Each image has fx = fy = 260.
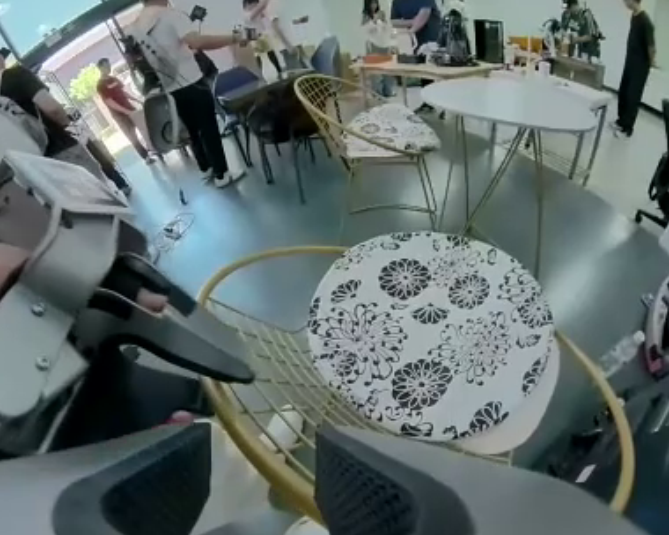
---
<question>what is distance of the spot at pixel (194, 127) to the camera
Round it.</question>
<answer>1.9 m.</answer>
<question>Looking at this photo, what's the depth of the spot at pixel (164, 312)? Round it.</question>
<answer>0.1 m.</answer>
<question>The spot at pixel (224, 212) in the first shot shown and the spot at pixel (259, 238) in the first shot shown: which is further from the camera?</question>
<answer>The spot at pixel (224, 212) in the first shot shown.</answer>
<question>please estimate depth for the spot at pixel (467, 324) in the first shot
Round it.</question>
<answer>0.4 m.</answer>
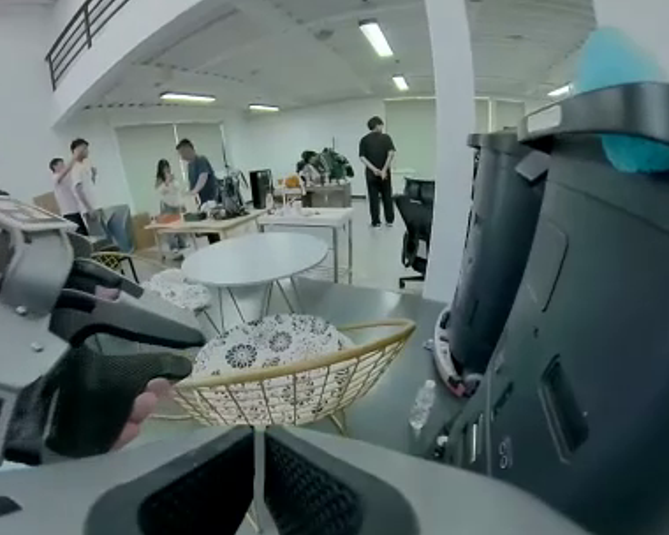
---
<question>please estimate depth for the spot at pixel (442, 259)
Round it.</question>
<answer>1.8 m.</answer>
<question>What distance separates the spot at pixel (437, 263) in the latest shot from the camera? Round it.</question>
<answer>1.9 m.</answer>
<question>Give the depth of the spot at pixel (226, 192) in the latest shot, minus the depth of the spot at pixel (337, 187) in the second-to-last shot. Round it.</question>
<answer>1.1 m.</answer>
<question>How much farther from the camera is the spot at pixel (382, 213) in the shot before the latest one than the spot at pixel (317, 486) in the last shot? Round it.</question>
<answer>1.4 m.</answer>
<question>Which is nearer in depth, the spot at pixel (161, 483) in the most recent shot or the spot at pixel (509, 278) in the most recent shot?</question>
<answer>The spot at pixel (161, 483) in the most recent shot.</answer>
